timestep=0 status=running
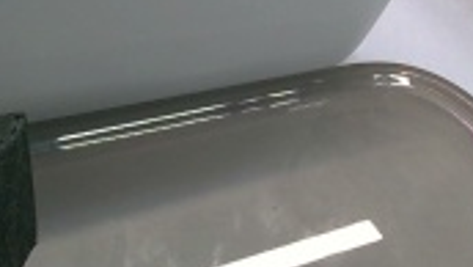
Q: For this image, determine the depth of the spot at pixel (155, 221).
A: Around 5.5 inches.
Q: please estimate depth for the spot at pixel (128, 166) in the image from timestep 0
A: Somewhere near 5.7 inches.
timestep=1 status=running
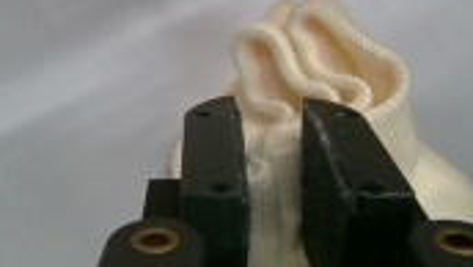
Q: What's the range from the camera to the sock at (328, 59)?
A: 4.7 inches.
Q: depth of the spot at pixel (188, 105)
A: Close to 5.8 inches.
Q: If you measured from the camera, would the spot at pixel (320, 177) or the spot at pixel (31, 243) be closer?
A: The spot at pixel (320, 177) is nearer the lens.
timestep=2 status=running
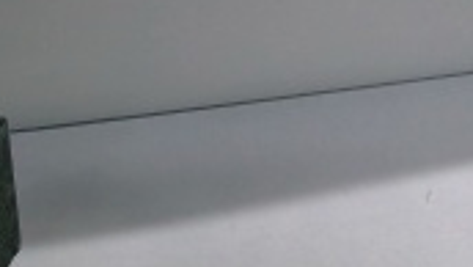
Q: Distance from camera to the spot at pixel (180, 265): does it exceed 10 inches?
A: no
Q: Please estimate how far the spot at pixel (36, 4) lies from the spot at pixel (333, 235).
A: The distance is about 3.5 inches.
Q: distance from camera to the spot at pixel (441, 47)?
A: Maybe 7.2 inches.
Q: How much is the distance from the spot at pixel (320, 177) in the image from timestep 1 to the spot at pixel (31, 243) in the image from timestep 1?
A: Estimated: 2.4 inches.
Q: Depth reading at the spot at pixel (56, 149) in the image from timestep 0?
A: 5.6 inches, roughly.
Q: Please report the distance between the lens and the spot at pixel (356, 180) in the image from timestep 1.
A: Estimated at 3.1 inches.
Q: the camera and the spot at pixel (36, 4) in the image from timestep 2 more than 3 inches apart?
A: yes
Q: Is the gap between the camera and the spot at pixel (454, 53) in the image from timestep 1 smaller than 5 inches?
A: no
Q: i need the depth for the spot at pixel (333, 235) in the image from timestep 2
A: I'd estimate 5.9 inches.
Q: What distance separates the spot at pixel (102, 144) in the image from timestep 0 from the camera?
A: 5.8 inches.
